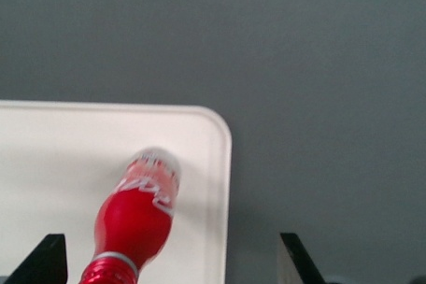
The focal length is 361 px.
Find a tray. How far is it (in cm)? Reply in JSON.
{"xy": [0, 172], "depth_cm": 34.6}
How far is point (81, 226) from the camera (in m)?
0.354
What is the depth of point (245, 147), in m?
0.342
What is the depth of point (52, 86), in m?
0.335
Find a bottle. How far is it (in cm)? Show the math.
Location: (134, 224)
Endpoints: (96, 221), (159, 252)
Size in pixels = √((159 − 96)² + (252 − 221)²) = 70 px
Physical size ≈ 4.3 cm
Distance from the camera = focal length × physical size ÷ size in pixels = 361 × 4.3 ÷ 70 = 22.2 cm
